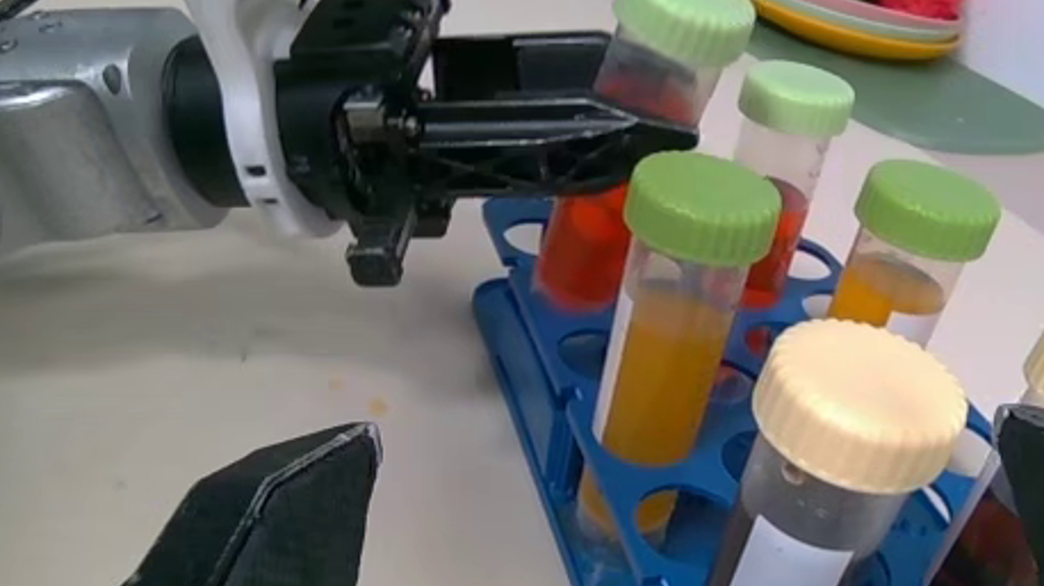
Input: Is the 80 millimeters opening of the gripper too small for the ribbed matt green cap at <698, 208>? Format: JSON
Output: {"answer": false}
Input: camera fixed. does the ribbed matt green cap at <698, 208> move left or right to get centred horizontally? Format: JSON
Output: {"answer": "left"}
